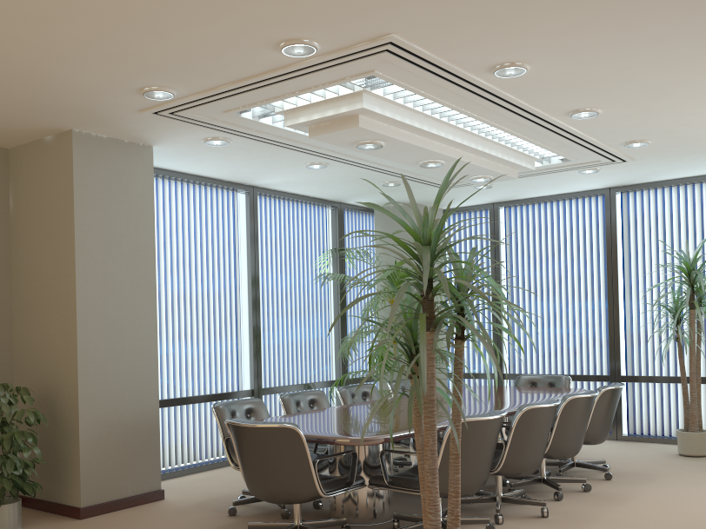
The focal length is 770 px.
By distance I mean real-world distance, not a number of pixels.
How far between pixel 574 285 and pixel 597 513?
450 cm

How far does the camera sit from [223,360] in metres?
8.16

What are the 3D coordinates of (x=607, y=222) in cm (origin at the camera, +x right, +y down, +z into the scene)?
(306, -49, 941)

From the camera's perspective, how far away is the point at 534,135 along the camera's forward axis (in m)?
6.71

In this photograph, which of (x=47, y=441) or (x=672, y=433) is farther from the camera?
(x=672, y=433)

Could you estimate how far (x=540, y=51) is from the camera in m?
4.69

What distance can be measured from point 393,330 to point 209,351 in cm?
545

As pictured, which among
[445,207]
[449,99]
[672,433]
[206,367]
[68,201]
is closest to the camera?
[449,99]

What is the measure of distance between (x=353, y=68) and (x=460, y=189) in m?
4.58

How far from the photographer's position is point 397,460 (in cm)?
737

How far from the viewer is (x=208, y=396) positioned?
25.7ft

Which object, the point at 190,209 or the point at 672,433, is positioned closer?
the point at 190,209

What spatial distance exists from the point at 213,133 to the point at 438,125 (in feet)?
5.94

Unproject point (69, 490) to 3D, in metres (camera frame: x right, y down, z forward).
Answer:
(-2.24, 1.78, 5.86)

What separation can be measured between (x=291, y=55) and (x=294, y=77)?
0.45 metres

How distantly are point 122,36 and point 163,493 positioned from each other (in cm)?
389

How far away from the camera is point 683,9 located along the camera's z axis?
4.16m

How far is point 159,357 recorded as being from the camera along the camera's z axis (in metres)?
7.47

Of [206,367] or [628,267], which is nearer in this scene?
[206,367]

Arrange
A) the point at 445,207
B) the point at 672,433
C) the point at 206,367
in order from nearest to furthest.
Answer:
the point at 206,367
the point at 672,433
the point at 445,207

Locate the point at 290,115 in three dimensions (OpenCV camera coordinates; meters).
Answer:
(-0.46, -1.09, 5.74)

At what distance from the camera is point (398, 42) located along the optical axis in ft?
14.5

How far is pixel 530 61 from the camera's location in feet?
15.9
